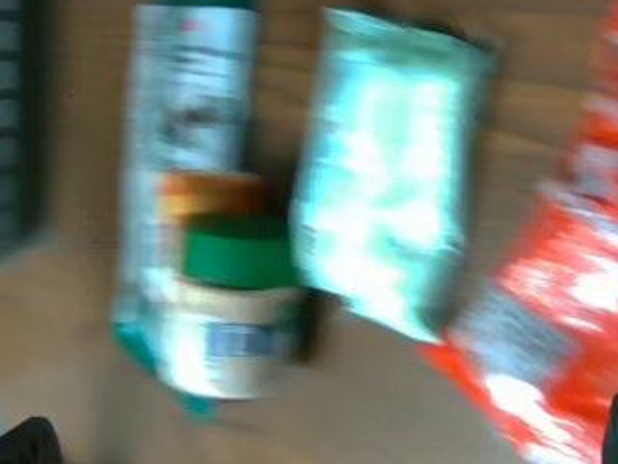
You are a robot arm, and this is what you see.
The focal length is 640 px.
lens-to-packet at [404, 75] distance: 24.8 centimeters
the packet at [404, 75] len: 12.5 centimeters
